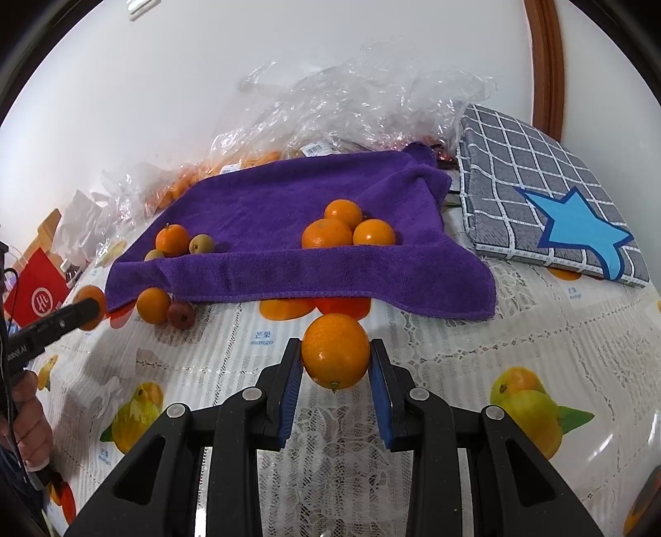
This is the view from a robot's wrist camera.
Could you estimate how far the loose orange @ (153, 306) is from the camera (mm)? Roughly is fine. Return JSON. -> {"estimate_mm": 175}
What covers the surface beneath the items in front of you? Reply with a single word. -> Tablecloth
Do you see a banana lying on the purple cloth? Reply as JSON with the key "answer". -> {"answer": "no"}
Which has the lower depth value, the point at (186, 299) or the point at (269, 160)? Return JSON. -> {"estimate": "point at (186, 299)"}
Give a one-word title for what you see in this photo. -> Fruit
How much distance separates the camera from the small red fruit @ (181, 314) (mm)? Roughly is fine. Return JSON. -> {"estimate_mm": 173}
